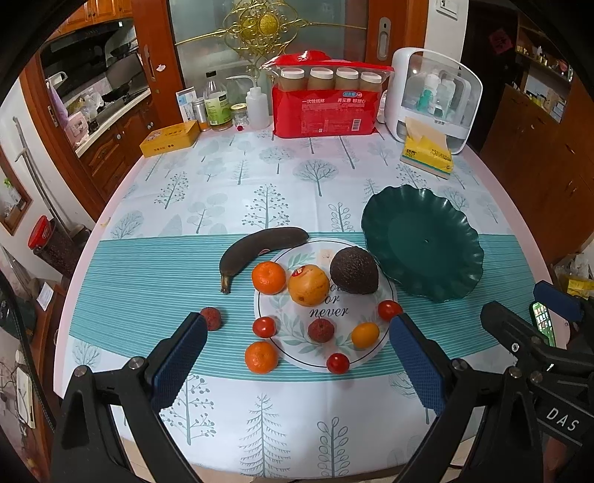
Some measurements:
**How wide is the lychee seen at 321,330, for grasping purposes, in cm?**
That'd be about 3.3 centimetres.

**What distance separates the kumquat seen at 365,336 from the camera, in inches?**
Depth: 9.9 inches.

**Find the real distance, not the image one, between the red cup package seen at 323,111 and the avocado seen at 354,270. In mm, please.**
I get 419 millimetres.

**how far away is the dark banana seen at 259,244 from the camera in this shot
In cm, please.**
Maybe 32.9 centimetres.

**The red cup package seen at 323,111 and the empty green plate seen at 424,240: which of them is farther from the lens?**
The red cup package, by depth.

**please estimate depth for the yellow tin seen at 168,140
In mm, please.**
I'd say 533 millimetres.

